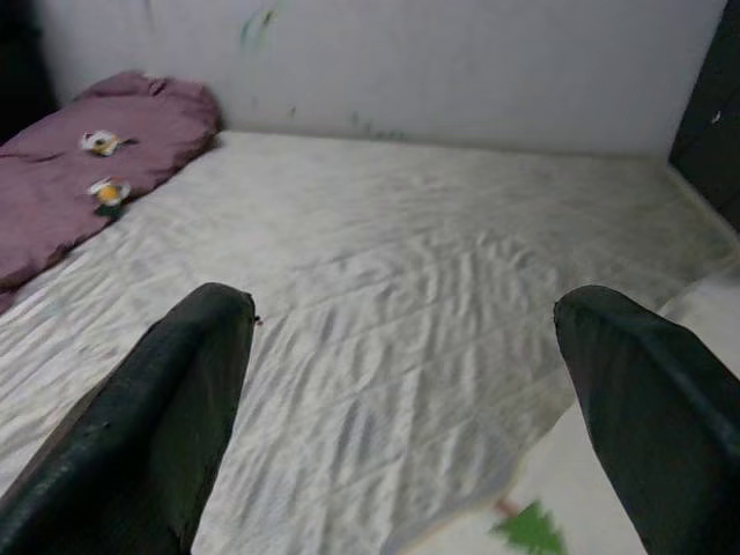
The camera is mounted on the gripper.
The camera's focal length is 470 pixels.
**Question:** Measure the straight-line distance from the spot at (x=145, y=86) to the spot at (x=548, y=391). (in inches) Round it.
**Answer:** Approximately 51 in.

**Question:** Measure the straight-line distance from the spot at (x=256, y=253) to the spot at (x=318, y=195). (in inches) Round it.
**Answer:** Approximately 10 in.

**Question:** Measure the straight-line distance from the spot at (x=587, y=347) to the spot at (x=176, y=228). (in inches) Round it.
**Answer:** Approximately 36 in.

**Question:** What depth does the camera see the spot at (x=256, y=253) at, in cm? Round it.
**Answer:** Estimated at 83 cm.

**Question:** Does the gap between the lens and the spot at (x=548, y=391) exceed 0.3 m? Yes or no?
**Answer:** yes

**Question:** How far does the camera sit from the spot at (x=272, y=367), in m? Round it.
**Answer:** Roughly 0.61 m.

